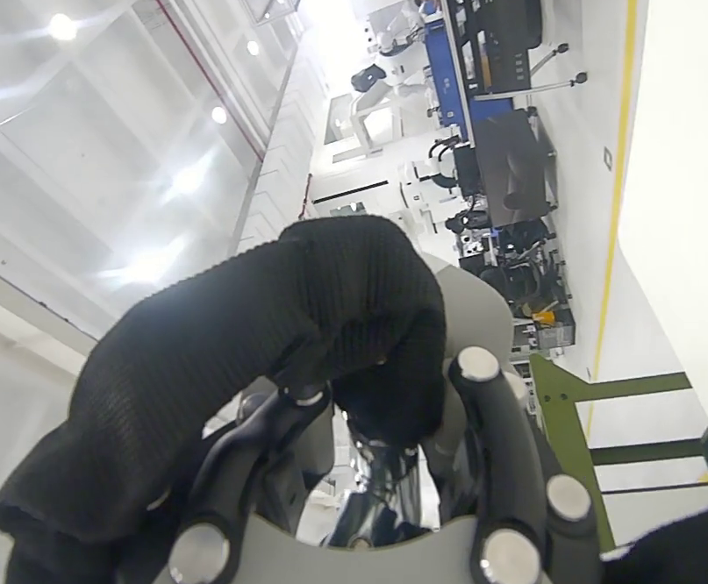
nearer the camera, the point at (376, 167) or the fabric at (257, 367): fabric at (257, 367)
